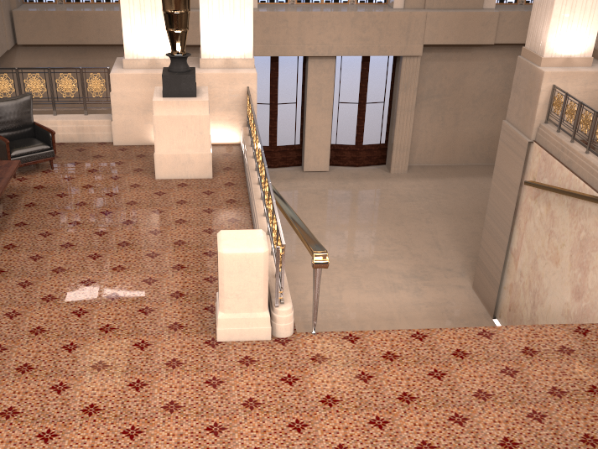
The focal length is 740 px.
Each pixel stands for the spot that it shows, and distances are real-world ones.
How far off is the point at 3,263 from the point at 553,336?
16.6ft

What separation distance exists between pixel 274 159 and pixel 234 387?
13.1m

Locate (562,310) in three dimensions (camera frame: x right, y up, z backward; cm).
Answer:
(352, -116, -998)

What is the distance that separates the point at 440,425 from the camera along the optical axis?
16.5ft

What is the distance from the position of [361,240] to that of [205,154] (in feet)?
20.5

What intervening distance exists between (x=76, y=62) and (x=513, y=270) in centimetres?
1077

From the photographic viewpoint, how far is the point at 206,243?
298 inches

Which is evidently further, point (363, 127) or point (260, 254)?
point (363, 127)

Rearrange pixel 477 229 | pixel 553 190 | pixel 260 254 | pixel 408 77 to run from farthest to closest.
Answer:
pixel 408 77 > pixel 477 229 > pixel 553 190 > pixel 260 254

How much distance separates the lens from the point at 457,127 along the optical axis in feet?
61.2

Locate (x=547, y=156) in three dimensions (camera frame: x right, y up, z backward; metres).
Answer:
(3.41, 0.91, -10.54)

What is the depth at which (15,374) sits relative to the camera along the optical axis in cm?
539

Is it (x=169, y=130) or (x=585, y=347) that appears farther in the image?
(x=169, y=130)

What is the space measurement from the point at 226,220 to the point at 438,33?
34.4ft

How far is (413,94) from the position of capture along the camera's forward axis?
57.7ft

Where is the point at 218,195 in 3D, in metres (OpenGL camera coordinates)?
(-0.95, 0.34, -8.77)

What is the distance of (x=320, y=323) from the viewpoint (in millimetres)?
11865

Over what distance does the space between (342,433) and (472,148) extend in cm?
1491

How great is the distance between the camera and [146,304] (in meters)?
6.41

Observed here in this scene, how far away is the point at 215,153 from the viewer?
1013 cm

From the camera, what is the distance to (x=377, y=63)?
17632 millimetres

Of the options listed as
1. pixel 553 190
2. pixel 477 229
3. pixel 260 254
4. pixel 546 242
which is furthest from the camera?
pixel 477 229
